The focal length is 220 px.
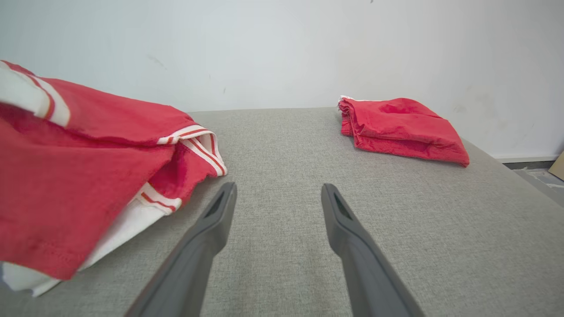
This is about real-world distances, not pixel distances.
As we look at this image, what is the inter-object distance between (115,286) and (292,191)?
0.535 ft

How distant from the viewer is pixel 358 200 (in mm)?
215

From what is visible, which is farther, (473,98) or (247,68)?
(473,98)

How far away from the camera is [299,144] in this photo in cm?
29.5

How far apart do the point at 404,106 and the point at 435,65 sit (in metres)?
0.398

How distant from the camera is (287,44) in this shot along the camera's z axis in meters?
0.544

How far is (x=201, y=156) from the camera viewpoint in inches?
8.58

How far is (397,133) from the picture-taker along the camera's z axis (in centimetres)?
26.6

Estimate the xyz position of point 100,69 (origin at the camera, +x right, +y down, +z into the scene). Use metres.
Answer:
(-0.480, -0.280, 0.547)

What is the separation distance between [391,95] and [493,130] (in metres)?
0.416

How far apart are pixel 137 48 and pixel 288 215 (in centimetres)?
61.2

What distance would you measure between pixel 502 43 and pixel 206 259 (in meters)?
0.893

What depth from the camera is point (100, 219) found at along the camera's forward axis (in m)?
0.151

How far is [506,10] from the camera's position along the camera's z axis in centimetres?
51.5

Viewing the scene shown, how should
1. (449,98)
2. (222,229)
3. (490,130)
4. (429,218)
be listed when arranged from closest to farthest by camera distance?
(222,229), (429,218), (449,98), (490,130)

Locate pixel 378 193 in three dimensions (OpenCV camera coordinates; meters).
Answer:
(0.100, 0.019, 0.223)

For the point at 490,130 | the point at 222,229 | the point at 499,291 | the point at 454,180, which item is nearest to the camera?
the point at 222,229

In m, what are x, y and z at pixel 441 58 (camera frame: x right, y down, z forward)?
(0.440, -0.323, 0.578)

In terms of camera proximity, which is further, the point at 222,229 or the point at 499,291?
the point at 499,291

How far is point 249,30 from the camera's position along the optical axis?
0.523 m

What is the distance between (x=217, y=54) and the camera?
1.796 feet

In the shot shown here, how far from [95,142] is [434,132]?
14.12 inches

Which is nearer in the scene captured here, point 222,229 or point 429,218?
point 222,229
